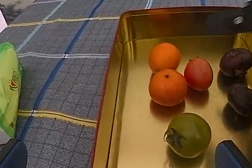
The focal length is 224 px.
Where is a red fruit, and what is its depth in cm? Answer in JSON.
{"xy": [199, 74], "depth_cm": 22.1}
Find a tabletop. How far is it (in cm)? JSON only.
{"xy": [61, 80], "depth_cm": 28.3}
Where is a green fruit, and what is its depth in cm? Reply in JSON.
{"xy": [189, 136], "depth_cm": 16.4}
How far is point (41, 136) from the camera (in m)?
0.218
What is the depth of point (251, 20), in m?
0.106
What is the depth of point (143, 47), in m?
0.306
